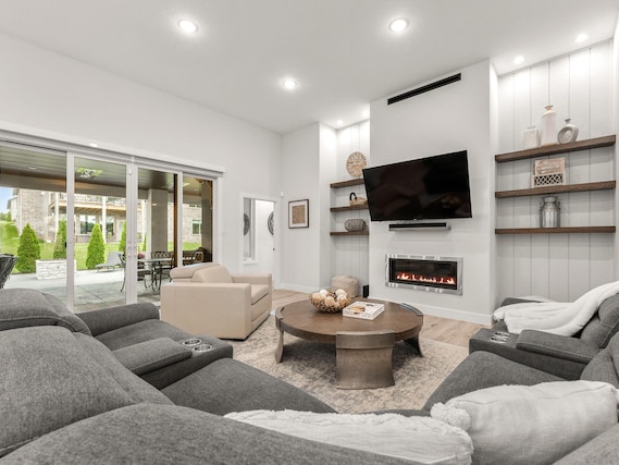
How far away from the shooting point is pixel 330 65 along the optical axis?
12.4ft

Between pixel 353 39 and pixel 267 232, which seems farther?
pixel 267 232

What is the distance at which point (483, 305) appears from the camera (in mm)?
3636

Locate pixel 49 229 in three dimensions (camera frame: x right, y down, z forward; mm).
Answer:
(-3141, -39, 3650)

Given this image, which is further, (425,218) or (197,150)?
(197,150)

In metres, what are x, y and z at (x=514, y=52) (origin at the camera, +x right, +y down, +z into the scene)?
(2.42, -2.12, 3.43)

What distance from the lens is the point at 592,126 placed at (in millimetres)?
3312

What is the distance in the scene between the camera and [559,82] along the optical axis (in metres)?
3.50

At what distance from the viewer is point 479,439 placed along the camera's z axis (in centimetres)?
59

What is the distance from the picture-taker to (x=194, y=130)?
4.79 m

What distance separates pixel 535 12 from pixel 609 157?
68.9 inches

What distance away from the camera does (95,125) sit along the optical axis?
12.6ft

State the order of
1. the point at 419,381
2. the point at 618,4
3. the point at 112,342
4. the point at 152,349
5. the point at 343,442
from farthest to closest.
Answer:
the point at 618,4 > the point at 419,381 > the point at 112,342 > the point at 152,349 > the point at 343,442

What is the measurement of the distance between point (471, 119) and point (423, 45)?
109 cm

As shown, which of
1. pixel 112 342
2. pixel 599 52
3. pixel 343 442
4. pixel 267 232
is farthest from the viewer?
pixel 267 232

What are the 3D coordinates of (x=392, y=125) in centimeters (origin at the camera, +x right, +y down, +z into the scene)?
(126, -161, 444)

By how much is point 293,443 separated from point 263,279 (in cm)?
365

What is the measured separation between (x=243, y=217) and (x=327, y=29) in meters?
3.32

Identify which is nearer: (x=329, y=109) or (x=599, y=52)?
(x=599, y=52)

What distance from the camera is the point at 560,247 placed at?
346 cm

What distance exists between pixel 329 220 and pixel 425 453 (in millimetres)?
5211

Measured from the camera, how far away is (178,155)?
4.61m

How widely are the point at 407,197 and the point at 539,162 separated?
5.17 ft
